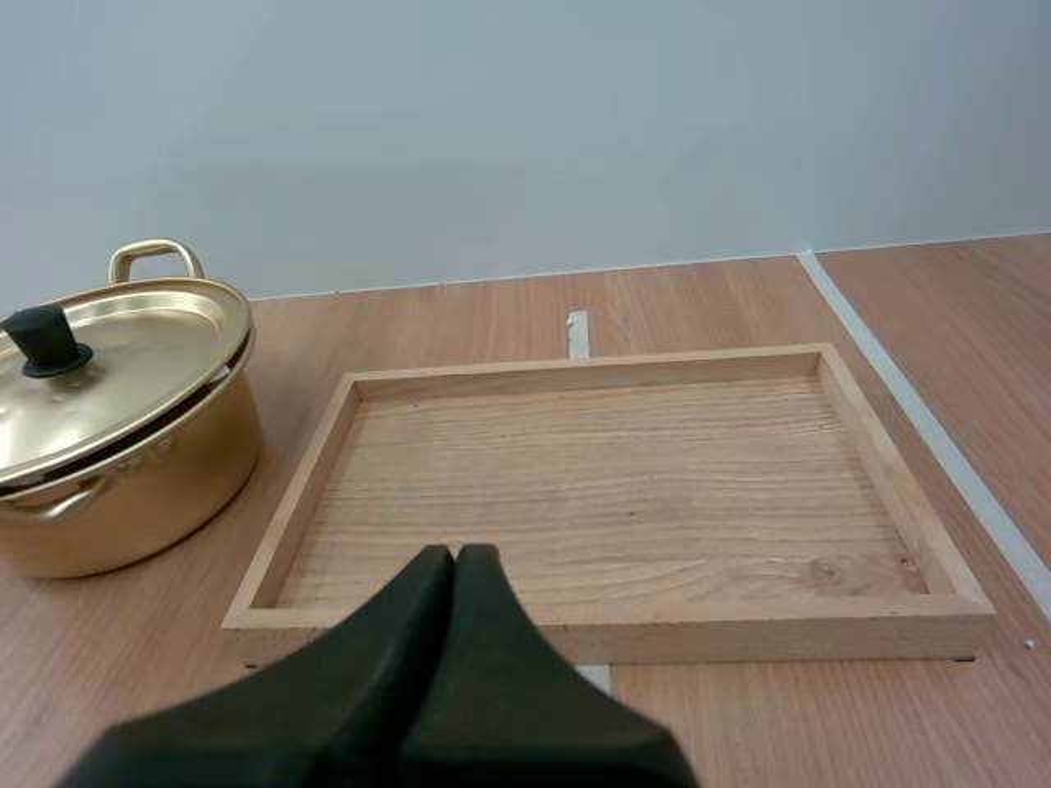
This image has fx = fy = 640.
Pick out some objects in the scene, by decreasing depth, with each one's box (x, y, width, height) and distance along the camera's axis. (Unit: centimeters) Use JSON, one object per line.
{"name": "gold pot lid", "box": [0, 240, 251, 246], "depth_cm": 28.0}
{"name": "wooden tray", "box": [223, 345, 771, 320], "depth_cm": 26.6}
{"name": "gold metal pot", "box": [0, 240, 261, 338], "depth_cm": 24.0}

